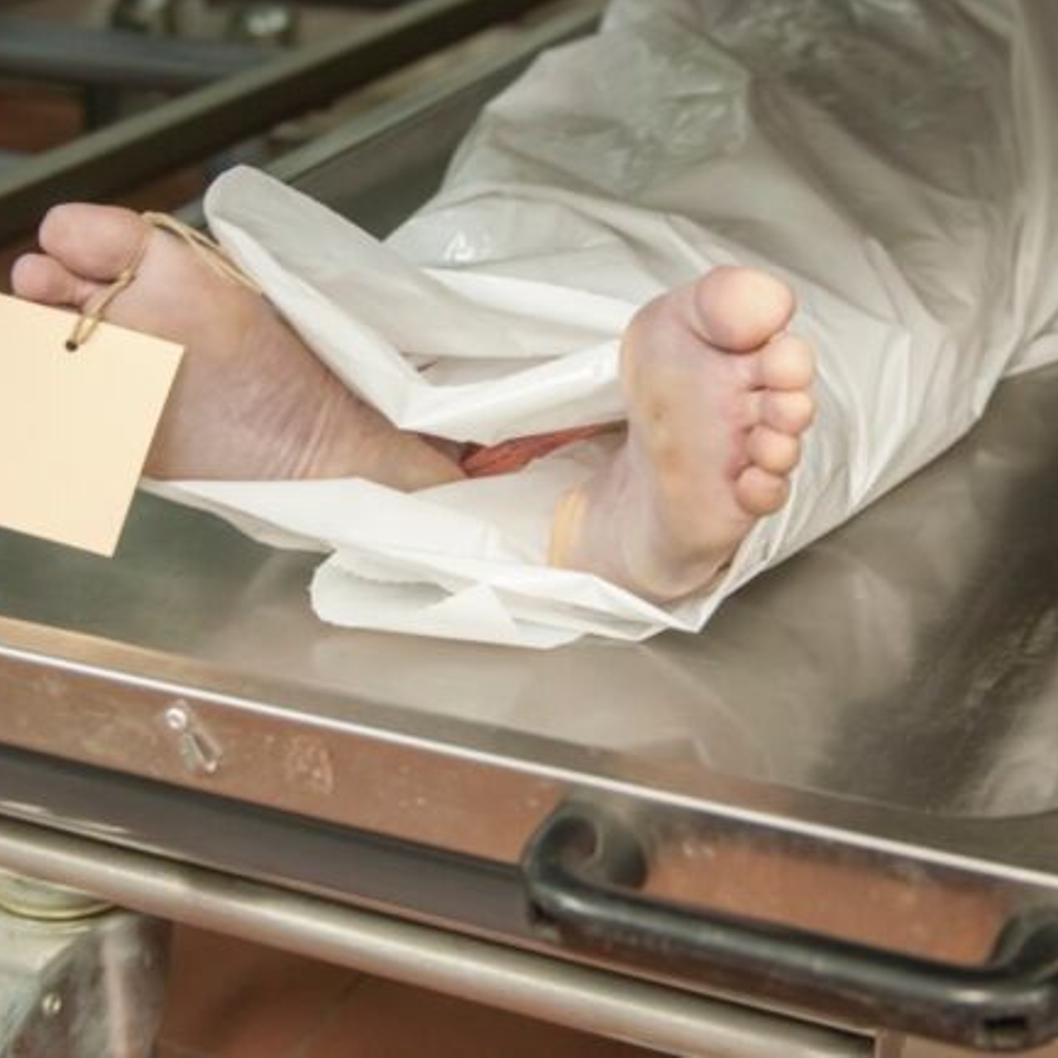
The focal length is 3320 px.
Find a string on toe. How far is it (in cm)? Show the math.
Location: (138, 262)
Endpoints: (64, 343), (216, 243)
Apparent size = sqrt((216 - 64)^2 + (343 - 243)^2) = 182 px
Physical size ≈ 8.5 cm
Depth = focal length * physical size / apparent size = 3320 * 8.5 / 182 = 155.1 cm
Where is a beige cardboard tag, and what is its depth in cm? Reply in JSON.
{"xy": [45, 423], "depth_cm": 151.5}
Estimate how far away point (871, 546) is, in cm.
164.7
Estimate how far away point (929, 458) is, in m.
1.724
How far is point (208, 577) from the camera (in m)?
1.601
